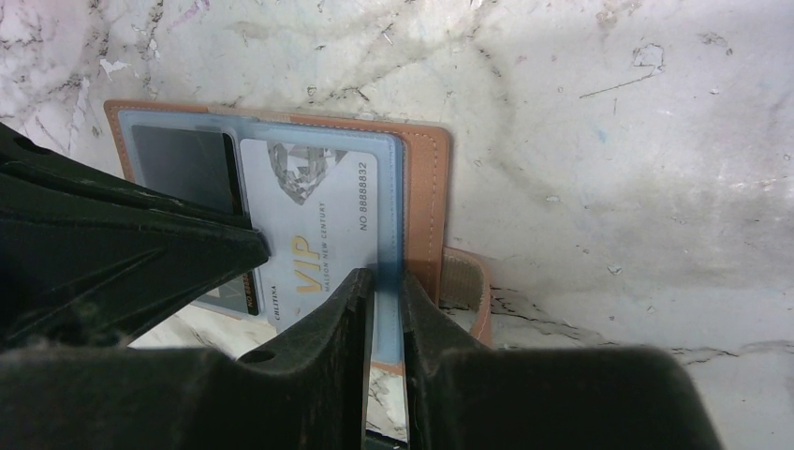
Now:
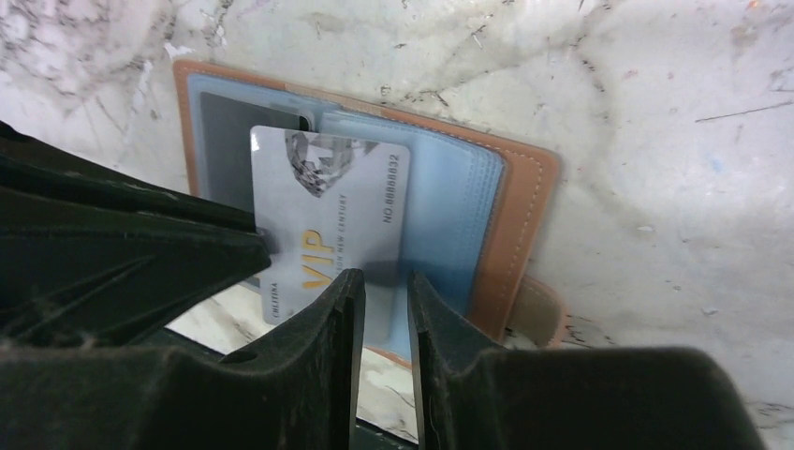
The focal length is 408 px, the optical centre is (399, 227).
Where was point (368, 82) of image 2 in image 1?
[295, 83]
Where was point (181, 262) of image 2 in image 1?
moved
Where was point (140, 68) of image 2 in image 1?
[78, 86]
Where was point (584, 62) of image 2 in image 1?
[481, 51]
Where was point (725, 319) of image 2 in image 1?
[628, 275]
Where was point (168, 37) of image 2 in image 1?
[102, 53]
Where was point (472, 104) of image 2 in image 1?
[390, 97]
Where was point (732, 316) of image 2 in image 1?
[634, 272]
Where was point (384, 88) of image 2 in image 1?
[310, 88]
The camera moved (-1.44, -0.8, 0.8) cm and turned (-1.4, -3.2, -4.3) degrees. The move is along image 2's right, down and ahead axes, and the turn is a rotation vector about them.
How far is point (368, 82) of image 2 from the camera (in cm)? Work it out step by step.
In image 1: (295, 83)
Lens distortion: small
Corrected for the turn = (295, 83) rotated by (1.4, 3.2, 4.3) degrees = (329, 67)
Shift in x = 329 − 368 = -39 px
Pixels from centre = 329 − 399 = -70 px
Depth = (focal length × move right − pixels from centre × move ahead) / shift = (408 × (-1.44) − (-70) × 0.8) / (-39) = (-587.52 − (-56)) / (-39) = -531.52 / (-39) = 13.6 cm
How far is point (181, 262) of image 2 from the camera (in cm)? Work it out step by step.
In image 1: it moved, so can't triangulate
Depth by eye ≈ 13.3 cm
